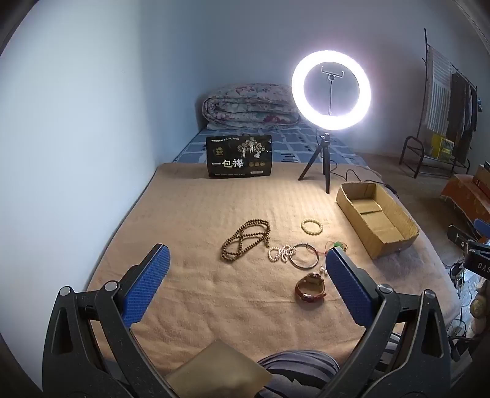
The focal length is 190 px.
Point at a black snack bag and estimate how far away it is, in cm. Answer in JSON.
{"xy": [230, 155], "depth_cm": 65.8}
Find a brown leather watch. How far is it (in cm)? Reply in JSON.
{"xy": [314, 278], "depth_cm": 33.0}
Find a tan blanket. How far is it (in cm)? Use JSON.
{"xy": [244, 303], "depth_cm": 31.1}
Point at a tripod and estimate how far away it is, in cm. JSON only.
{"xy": [324, 145], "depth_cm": 58.9}
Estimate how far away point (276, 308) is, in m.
0.300
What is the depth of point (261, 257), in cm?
40.1
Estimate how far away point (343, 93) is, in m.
0.474
